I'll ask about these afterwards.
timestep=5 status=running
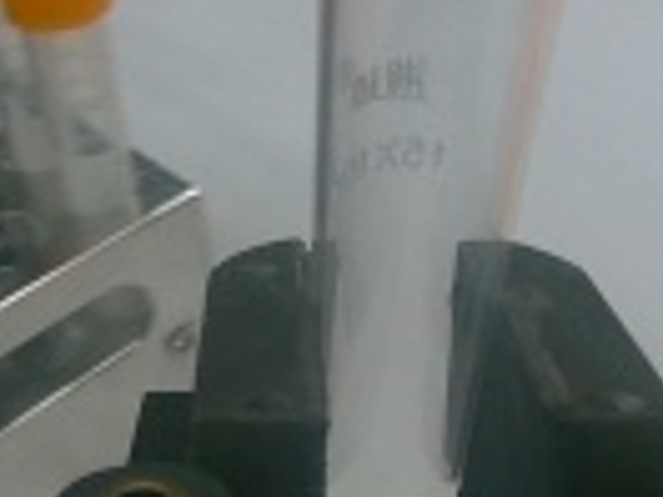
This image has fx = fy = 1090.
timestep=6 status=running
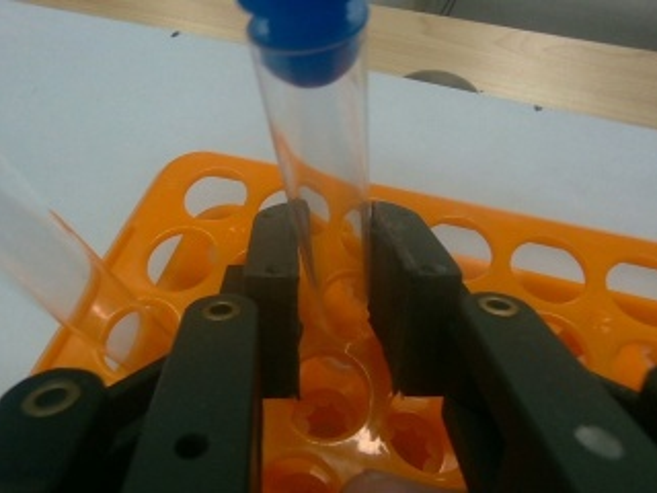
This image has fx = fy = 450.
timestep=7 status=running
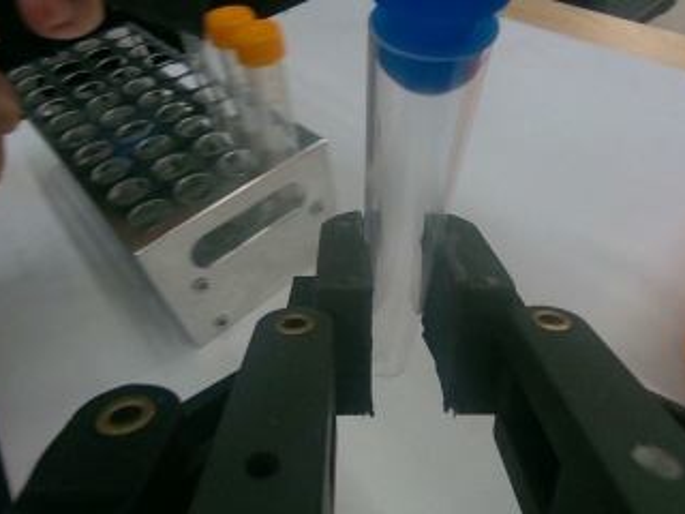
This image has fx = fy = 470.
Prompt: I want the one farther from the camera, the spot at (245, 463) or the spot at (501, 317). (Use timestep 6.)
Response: The spot at (501, 317) is further.

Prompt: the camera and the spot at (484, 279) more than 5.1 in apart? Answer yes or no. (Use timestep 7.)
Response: No.

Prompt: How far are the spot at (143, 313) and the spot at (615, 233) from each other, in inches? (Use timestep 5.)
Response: I'd say 5.8 in.

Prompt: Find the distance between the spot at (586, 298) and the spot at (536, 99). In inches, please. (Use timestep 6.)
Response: Approximately 7.1 in.

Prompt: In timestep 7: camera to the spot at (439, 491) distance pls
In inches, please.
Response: I'd say 7.1 in.

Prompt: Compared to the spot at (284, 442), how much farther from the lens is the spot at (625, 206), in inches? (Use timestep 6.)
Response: 4.3 in more distance.

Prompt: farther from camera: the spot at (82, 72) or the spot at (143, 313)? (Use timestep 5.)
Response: My answer is the spot at (143, 313).

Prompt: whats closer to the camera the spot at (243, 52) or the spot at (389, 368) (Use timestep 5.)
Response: The spot at (389, 368), by the look of it.

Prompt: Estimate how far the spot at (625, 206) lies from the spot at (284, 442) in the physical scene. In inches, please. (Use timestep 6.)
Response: approx 6.9 in

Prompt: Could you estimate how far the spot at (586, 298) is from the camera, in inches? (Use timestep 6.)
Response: It's about 4.3 in away.

